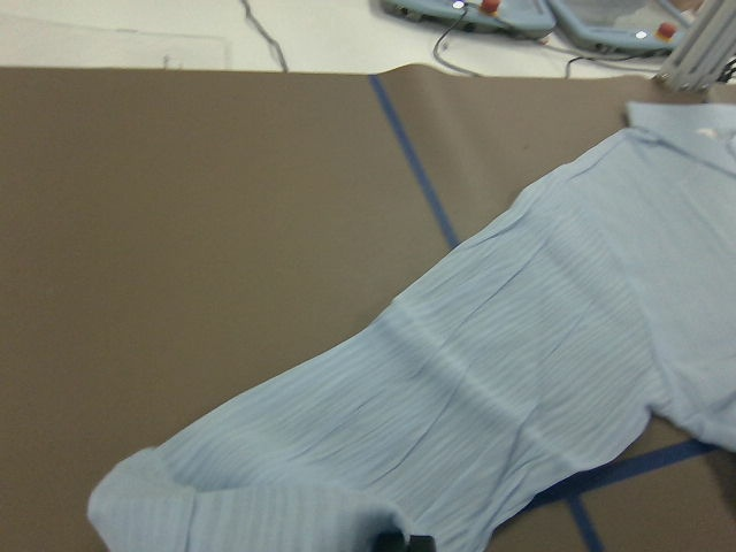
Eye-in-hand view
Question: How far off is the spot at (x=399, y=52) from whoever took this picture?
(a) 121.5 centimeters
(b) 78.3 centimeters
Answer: (b) 78.3 centimeters

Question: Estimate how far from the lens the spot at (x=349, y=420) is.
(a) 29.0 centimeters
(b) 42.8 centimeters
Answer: (a) 29.0 centimeters

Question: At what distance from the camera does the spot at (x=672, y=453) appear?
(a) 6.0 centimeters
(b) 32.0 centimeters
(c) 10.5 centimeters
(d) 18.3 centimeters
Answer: (b) 32.0 centimeters

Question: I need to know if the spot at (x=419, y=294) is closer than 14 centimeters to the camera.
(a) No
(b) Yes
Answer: (a) No

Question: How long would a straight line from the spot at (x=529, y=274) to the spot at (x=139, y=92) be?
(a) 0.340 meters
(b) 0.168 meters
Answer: (a) 0.340 meters

